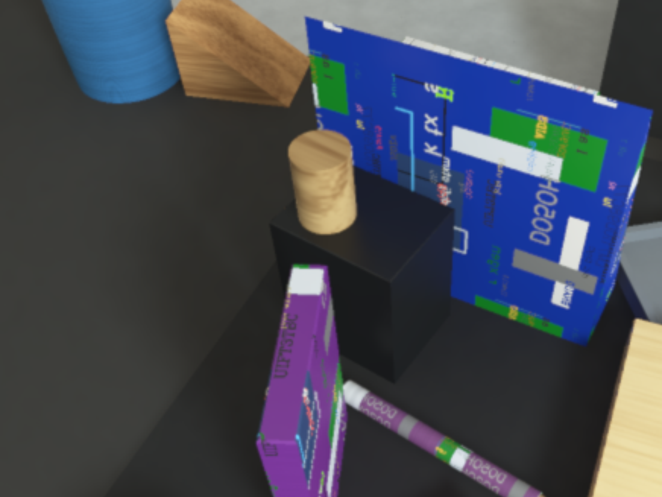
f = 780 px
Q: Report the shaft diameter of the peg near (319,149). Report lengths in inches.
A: 1.0 inches
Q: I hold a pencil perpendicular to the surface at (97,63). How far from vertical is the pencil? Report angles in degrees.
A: 88°
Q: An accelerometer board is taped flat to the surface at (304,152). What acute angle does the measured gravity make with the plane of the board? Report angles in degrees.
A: 90°
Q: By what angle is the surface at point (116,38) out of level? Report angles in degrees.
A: 89°
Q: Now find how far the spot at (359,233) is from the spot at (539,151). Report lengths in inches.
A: 3.4 inches
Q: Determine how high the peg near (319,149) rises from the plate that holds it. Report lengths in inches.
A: 1.4 inches
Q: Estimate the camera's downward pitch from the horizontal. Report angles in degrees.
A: 46°
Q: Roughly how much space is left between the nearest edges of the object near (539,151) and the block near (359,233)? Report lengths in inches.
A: 0.2 inches
